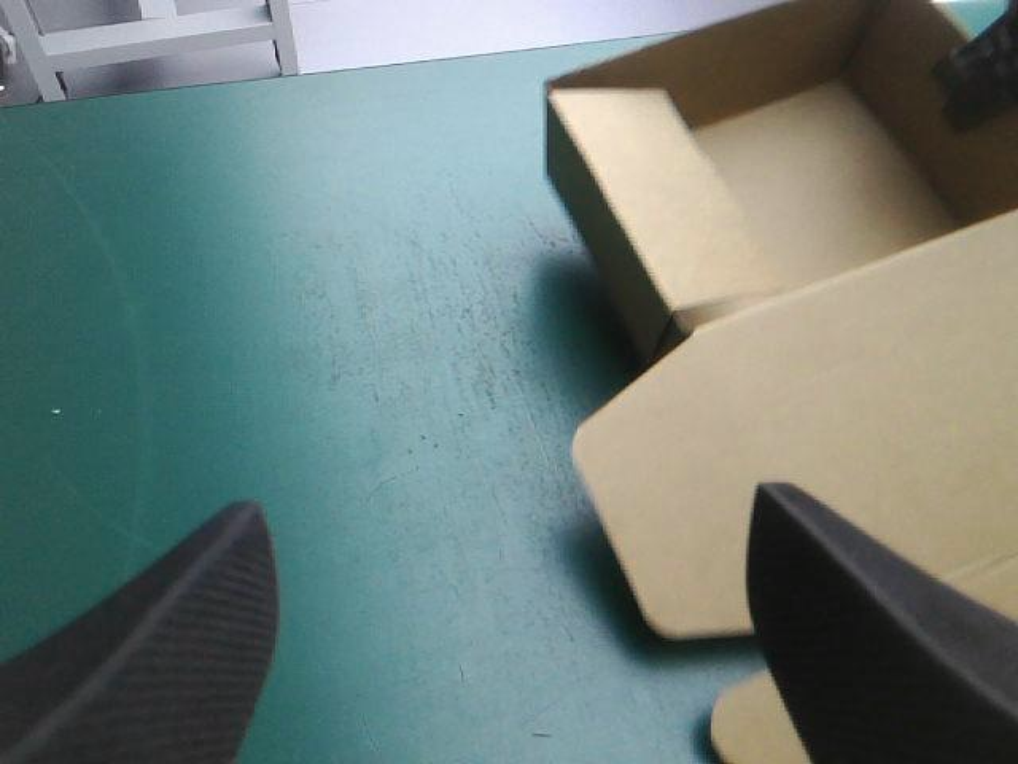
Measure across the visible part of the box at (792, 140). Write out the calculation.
Real span ≈ 26.4 cm
Edges: (579, 229), (936, 81)
Apparent span = √((936 - 579)² + (229 - 81)²) = 386 px
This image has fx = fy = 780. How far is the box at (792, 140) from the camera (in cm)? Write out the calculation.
Distance = focal length · real span / apparent span = 780 · 26.4 / 386 = 53.3 cm
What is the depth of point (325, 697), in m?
0.416
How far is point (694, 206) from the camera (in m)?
0.503
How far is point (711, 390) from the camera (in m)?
0.414
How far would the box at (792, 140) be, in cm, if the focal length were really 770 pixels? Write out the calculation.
Distance = focal length · real span / apparent span = 770 · 26.4 / 386 = 52.7 cm
